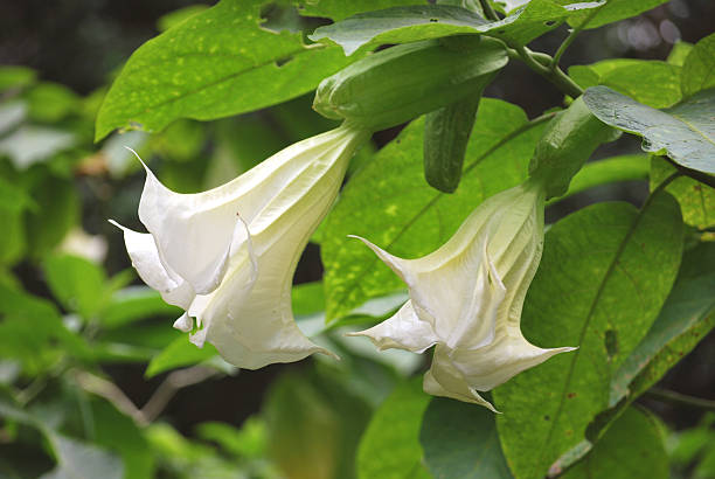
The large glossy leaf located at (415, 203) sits 27 inches from the camera.
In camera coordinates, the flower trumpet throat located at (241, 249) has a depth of 20 inches.
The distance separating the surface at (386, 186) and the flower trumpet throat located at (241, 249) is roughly 7 inches.
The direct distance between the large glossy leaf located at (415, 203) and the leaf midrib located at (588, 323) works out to 5 inches.
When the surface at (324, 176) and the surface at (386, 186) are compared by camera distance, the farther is the surface at (386, 186).
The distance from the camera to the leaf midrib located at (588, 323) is 25 inches.
